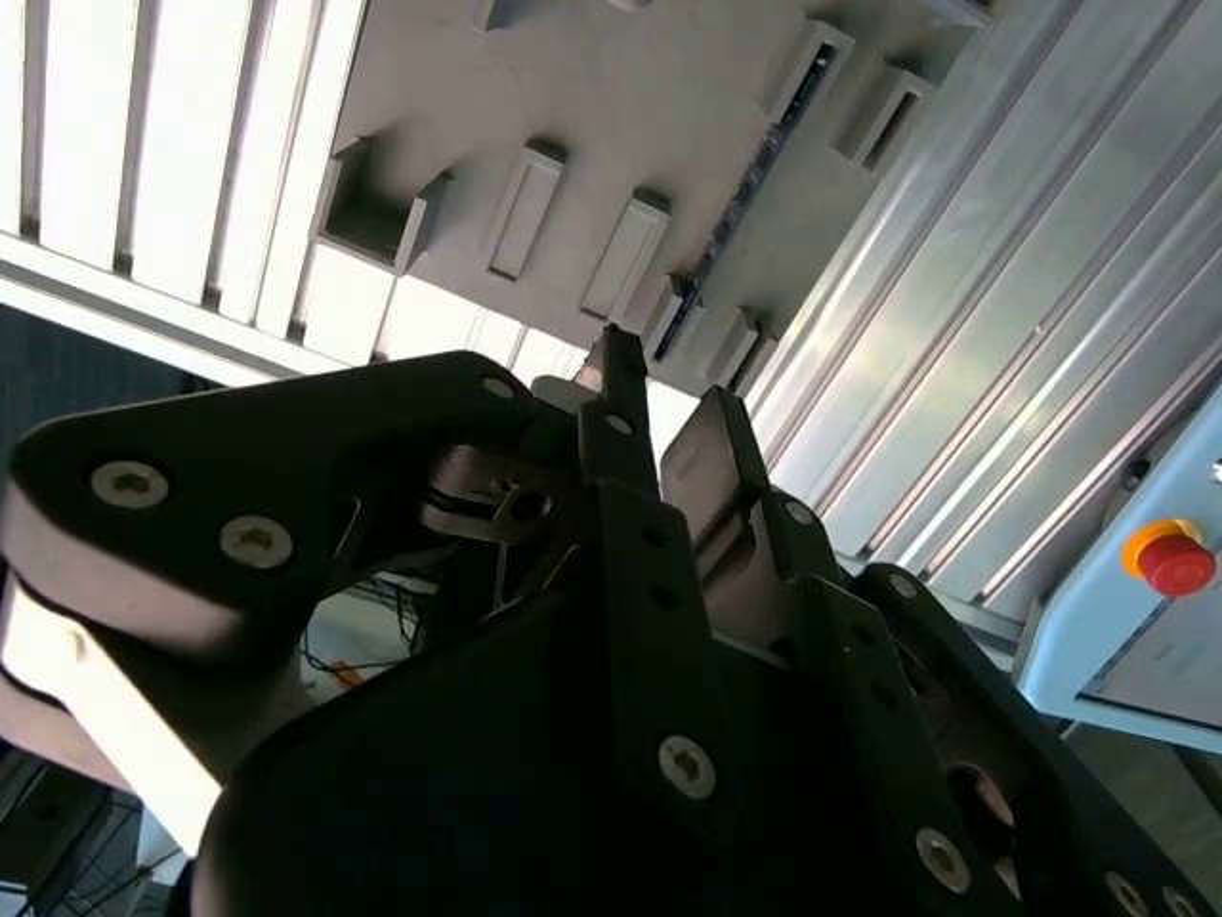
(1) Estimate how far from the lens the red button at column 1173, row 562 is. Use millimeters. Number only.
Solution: 346
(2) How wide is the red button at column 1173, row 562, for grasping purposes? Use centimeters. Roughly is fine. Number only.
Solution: 3
